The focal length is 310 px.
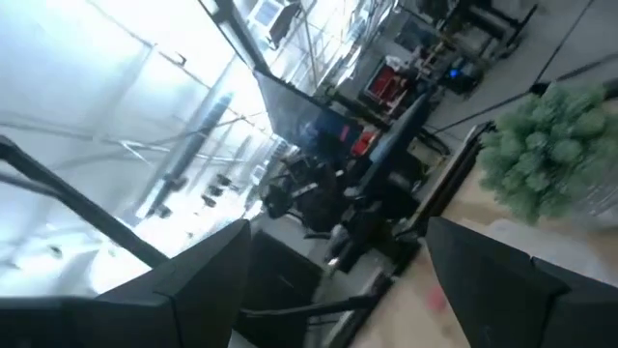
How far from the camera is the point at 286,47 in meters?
4.687

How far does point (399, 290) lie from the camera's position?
68.4 centimetres

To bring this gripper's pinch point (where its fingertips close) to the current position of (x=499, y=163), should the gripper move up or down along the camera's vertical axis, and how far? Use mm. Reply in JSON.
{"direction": "up", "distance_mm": 31}

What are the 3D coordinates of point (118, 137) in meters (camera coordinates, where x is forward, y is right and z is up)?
(3.013, -1.854, 0.368)

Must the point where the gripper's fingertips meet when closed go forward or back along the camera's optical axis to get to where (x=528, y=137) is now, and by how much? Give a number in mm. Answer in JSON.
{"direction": "forward", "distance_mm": 195}

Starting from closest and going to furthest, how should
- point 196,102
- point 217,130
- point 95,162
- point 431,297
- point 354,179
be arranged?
point 431,297 → point 354,179 → point 95,162 → point 196,102 → point 217,130

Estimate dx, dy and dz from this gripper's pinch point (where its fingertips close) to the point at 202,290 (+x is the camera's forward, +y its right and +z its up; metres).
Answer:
(-0.040, -0.034, -0.007)

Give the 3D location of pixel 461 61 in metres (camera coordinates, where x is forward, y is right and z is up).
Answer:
(5.081, 2.448, 1.860)

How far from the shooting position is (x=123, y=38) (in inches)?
98.64

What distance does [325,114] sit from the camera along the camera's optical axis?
1.110 metres

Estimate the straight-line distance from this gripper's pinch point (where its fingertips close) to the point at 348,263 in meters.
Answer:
1.085

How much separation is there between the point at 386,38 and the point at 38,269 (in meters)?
5.614

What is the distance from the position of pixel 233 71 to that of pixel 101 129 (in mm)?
1533

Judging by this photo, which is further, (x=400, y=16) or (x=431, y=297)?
(x=400, y=16)

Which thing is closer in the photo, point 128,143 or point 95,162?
point 95,162

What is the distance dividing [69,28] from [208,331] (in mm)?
2846

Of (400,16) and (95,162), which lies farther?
(400,16)

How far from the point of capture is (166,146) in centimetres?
367.1

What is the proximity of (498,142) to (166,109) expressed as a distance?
353.8 cm

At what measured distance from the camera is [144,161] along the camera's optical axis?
3.503 m

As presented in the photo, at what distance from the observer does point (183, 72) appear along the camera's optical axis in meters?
3.280

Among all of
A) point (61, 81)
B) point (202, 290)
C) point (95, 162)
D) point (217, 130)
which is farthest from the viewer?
point (217, 130)

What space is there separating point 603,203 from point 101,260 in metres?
4.365

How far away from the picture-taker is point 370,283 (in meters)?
0.829

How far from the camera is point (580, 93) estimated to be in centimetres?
29.7

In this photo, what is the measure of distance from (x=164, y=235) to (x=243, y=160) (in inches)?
58.67

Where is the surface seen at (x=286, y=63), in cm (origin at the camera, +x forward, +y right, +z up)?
(479.0, -36.9, 171.4)
